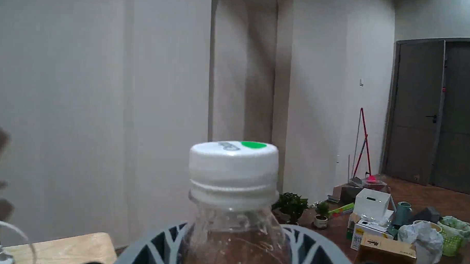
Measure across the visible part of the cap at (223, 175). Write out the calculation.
Physical size ≈ 3.3 cm
Endpoints: (188, 175), (278, 176)
Size in pixels = √((278 − 188)² + (176 − 175)²) = 90 px
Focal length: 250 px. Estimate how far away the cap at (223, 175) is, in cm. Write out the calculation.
Distance from the camera = focal length × physical size ÷ size in pixels = 250 × 3.3 ÷ 90 = 9.2 cm
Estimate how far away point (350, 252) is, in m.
1.714
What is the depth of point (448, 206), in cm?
261.9
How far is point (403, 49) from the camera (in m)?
3.668
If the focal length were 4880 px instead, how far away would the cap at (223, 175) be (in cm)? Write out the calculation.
Distance from the camera = focal length × physical size ÷ size in pixels = 4880 × 3.3 ÷ 90 = 178.9 cm
